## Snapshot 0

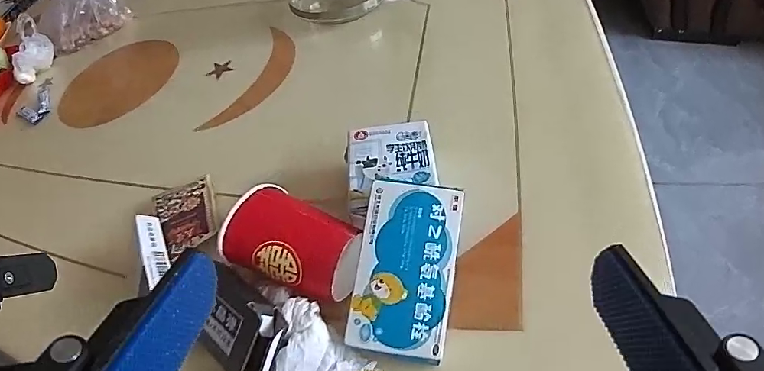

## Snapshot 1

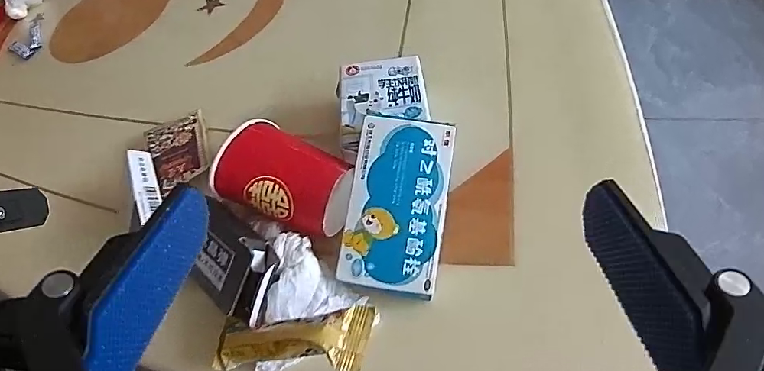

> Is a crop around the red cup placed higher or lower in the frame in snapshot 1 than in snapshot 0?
Higher.
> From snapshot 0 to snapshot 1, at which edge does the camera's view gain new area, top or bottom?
Bottom.
